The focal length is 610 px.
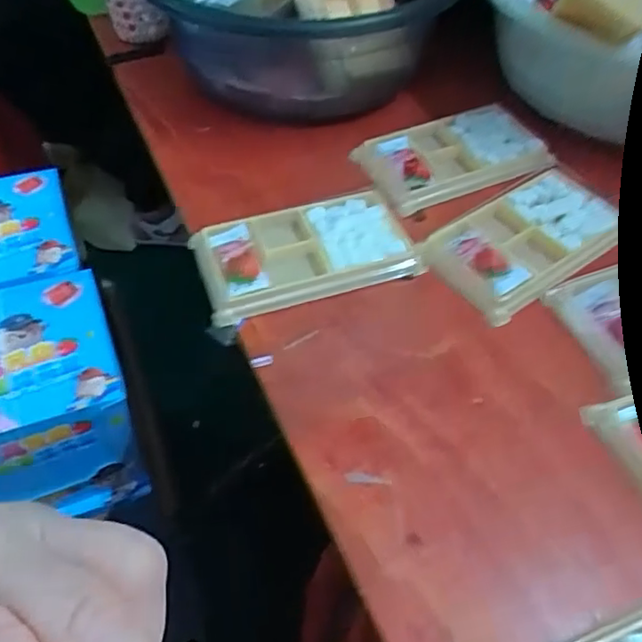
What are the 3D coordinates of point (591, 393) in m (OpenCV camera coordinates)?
(0.159, 0.043, 0.360)

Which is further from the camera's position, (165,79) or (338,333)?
(165,79)

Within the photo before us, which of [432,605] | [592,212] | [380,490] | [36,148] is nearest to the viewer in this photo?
[432,605]

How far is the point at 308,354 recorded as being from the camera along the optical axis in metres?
0.36

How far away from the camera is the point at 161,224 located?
49.27 inches

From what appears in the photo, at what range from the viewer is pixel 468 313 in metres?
0.38

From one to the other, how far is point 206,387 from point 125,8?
26.05 inches

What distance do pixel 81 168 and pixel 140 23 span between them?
685 mm

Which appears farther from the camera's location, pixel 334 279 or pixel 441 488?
pixel 334 279

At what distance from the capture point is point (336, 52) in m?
0.44

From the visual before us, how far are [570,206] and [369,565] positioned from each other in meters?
0.28

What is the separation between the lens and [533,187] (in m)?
0.44

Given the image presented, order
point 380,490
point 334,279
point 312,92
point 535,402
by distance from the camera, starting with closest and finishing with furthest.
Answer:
point 380,490
point 535,402
point 334,279
point 312,92

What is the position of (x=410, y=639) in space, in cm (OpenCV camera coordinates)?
(4.0, 14.1, 27.1)

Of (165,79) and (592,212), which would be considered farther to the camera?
(165,79)

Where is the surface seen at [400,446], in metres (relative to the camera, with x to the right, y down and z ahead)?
(0.042, 0.067, 0.325)

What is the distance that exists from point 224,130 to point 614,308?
1.016 ft

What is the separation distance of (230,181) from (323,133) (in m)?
0.09

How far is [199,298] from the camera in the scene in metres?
1.24

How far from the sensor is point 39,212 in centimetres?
63.1

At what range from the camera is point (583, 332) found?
1.231ft

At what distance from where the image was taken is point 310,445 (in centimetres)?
32.6

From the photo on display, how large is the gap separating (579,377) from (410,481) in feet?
0.43
